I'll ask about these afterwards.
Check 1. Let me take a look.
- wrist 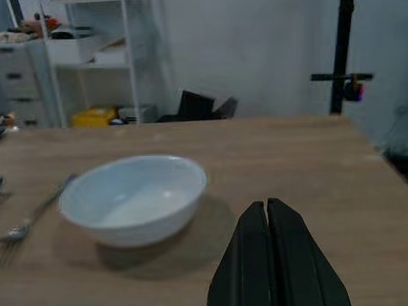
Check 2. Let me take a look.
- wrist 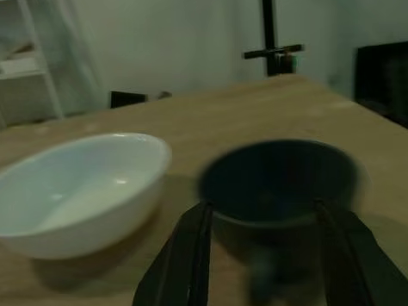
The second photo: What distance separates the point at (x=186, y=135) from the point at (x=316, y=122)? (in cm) 15.4 cm
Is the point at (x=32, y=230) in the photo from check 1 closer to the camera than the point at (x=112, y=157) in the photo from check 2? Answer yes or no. No
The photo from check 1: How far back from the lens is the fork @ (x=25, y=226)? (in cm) 41.3 cm
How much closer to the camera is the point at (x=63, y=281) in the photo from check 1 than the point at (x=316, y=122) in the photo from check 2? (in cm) 7.8 cm
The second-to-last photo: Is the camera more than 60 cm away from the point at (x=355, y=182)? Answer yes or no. No
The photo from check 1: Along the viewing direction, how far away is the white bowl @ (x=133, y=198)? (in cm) 42.2 cm
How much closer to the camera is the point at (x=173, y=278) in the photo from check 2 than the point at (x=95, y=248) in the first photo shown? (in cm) 29.2 cm
